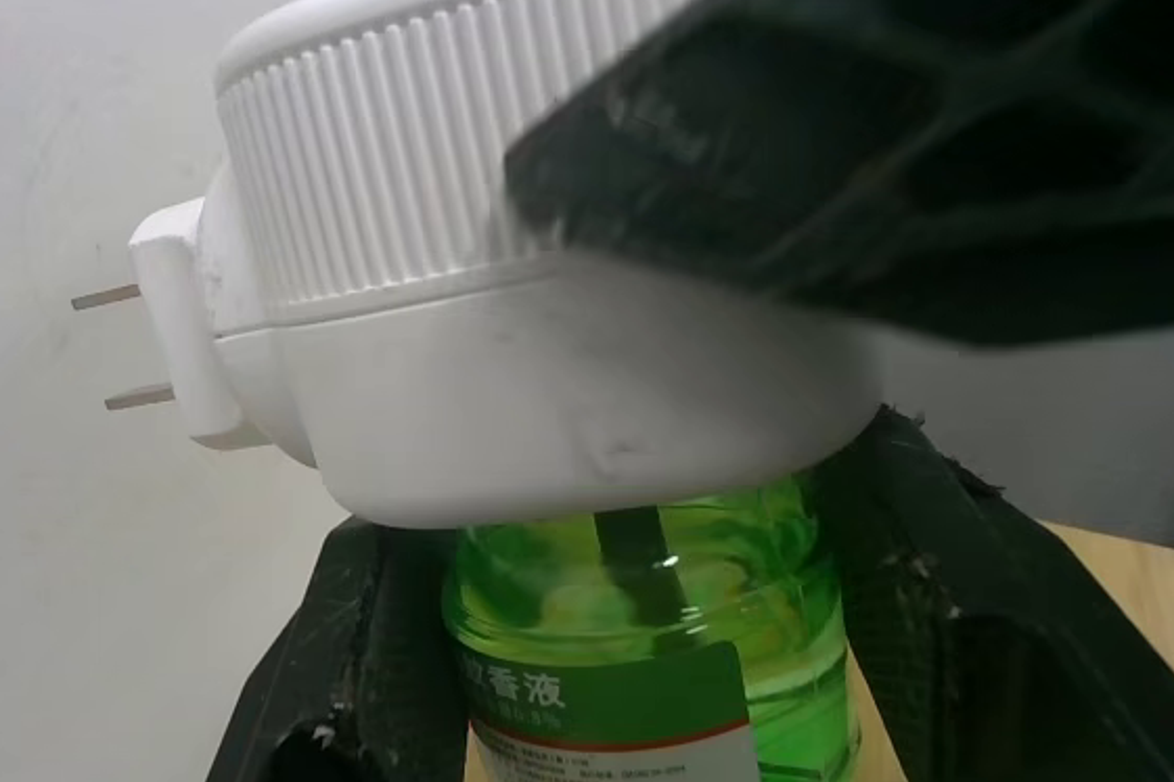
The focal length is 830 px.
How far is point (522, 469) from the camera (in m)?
0.06
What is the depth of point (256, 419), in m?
0.07
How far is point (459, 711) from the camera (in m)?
0.08
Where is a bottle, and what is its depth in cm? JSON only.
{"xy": [651, 653], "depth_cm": 7.1}
